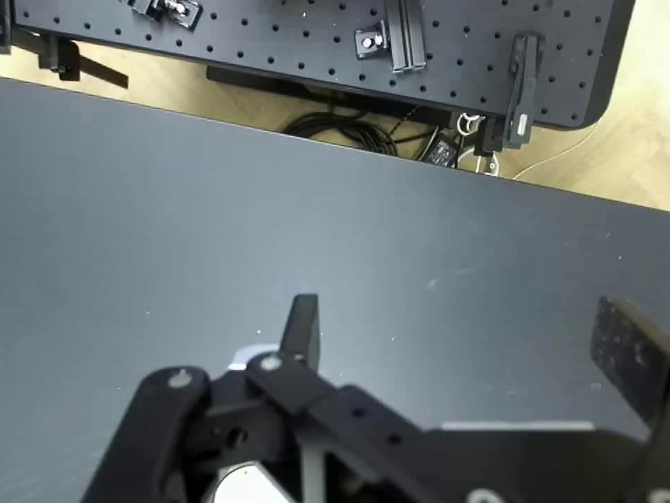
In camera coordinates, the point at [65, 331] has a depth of 58 centimeters.
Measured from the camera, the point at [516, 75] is 47 centimeters away.
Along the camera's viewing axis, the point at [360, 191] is 52 centimeters out.
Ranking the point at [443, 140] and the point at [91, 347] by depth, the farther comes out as the point at [443, 140].
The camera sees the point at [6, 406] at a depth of 60 centimeters.
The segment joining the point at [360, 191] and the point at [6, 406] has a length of 47 centimeters.
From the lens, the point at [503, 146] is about 49 centimeters away.
